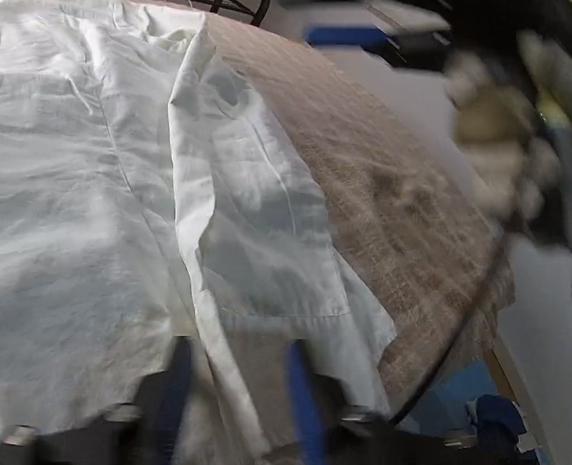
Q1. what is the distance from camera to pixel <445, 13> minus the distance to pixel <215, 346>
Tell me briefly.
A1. Pixel <445, 13> is 2.9 cm farther back.

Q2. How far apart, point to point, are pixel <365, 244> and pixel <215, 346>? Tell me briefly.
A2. About 14.8 cm apart.

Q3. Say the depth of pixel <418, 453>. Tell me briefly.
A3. Pixel <418, 453> sits about 6.6 cm away.

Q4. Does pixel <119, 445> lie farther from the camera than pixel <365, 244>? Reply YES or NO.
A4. NO

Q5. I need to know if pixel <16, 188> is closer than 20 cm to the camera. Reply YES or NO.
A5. YES

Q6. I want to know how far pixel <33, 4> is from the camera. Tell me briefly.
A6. Roughly 24.2 cm.

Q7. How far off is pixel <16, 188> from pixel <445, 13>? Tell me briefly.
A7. Best guess: 22.2 cm.

